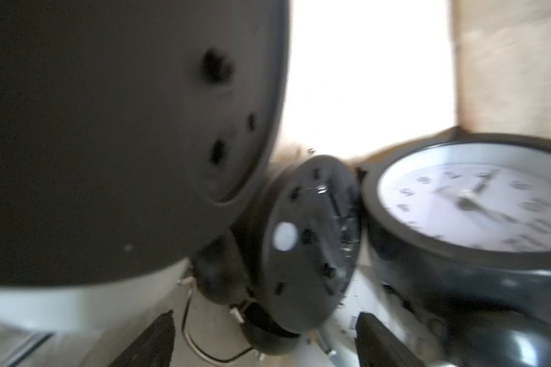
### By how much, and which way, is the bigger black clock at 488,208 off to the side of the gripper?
0.115 meters to the right

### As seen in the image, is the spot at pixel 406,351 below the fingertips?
Yes

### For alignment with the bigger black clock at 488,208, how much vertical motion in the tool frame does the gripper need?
0.029 meters up

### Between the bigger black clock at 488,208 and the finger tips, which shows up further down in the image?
The finger tips

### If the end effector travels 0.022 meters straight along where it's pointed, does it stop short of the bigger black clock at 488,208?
Yes

